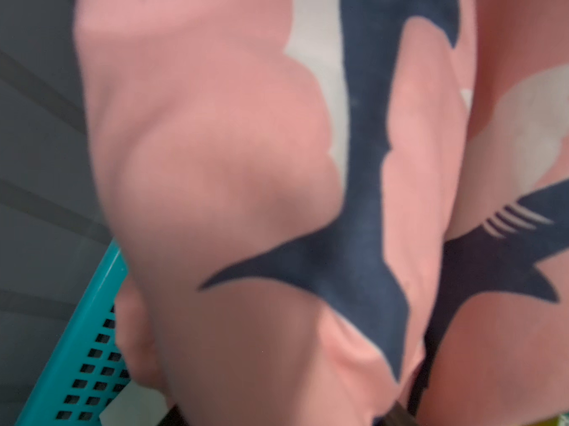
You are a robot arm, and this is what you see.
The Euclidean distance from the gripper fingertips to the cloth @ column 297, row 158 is 7.8 cm.
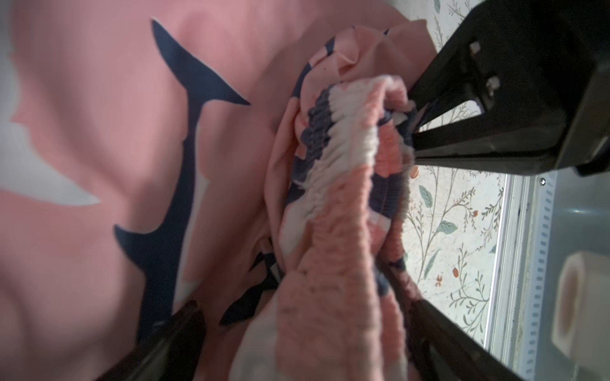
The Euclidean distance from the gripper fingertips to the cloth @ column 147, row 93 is 10.9 cm.
